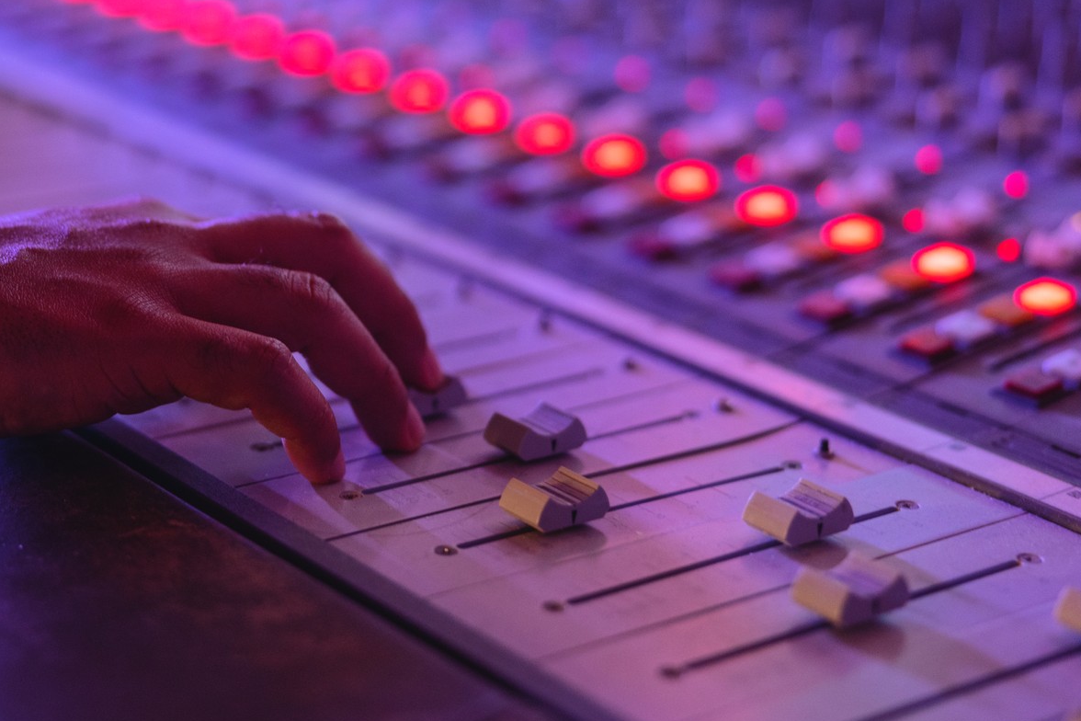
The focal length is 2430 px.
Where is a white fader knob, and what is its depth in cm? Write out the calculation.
Position in the image: (851, 589)
Edges: (789, 592), (909, 588)
Size in pixels = √((909 − 789)² + (592 − 588)²) = 120 px
True size ≈ 2.7 cm
Depth = focal length × true size / size in pixels = 2430 × 2.7 / 120 = 54.7 cm
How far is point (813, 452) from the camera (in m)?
0.631
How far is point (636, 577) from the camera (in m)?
0.567
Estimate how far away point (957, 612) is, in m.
0.558
